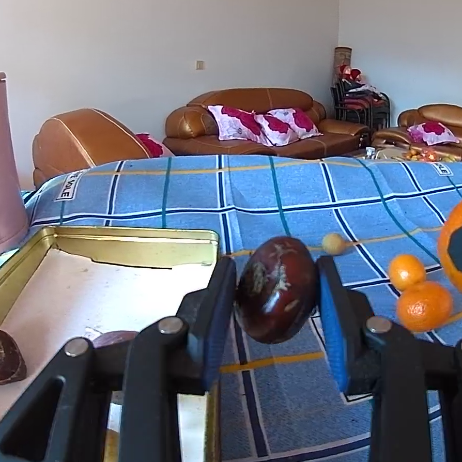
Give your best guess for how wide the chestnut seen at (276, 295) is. I'd put it at 2.8 cm.
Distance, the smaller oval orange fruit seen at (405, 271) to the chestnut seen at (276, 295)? My estimate is 21.7 cm.
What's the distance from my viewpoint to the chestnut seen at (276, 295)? Its depth is about 10.0 cm.
